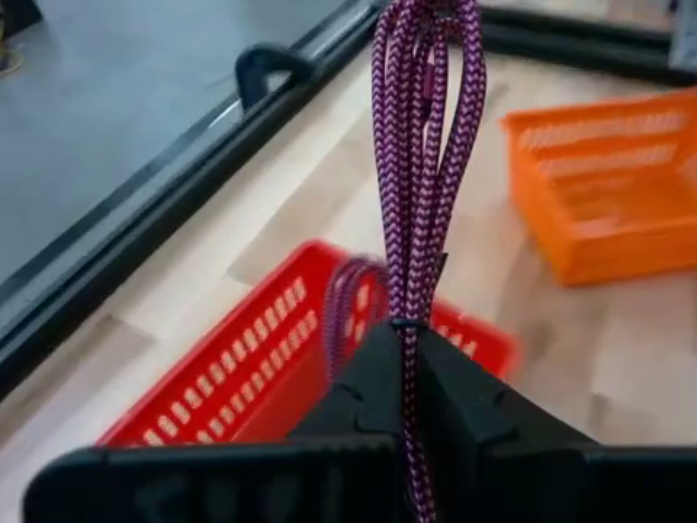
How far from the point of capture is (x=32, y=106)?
1934 mm

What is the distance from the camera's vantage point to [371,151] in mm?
374

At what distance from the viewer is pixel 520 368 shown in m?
0.243

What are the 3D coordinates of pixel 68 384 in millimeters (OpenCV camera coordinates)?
(-151, 66, 258)

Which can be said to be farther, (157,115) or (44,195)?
(157,115)

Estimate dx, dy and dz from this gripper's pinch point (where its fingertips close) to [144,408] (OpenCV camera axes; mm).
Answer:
(-95, 37, 77)

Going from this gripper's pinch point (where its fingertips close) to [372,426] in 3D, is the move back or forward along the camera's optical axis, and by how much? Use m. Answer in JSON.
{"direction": "back", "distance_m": 0.046}

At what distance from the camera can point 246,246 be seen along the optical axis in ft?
1.038

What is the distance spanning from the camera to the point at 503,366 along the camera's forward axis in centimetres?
18.4

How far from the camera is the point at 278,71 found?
16.48 inches

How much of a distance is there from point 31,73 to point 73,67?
0.585 ft

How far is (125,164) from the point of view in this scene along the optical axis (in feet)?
5.352

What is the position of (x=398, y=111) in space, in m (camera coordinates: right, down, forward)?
(0.011, -0.032, 0.099)

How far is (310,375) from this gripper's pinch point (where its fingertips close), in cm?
14.9

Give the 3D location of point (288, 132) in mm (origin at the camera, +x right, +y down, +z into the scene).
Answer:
(-50, -108, 400)

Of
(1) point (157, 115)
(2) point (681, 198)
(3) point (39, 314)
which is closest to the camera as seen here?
(3) point (39, 314)

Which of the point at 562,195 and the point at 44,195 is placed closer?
the point at 562,195

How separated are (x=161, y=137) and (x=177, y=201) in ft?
5.106

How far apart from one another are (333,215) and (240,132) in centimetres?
11.4

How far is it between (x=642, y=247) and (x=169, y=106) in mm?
1922

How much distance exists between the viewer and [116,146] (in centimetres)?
171.0

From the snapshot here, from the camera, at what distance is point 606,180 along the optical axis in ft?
1.073

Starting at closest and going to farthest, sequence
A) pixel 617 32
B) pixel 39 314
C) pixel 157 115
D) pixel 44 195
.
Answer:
pixel 39 314 → pixel 617 32 → pixel 44 195 → pixel 157 115

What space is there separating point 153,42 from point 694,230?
2517 mm

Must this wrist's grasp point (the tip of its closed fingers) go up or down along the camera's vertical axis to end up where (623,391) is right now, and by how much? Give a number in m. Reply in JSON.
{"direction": "down", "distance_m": 0.046}

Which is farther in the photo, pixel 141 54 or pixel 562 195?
pixel 141 54

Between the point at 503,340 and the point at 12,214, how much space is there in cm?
172.8
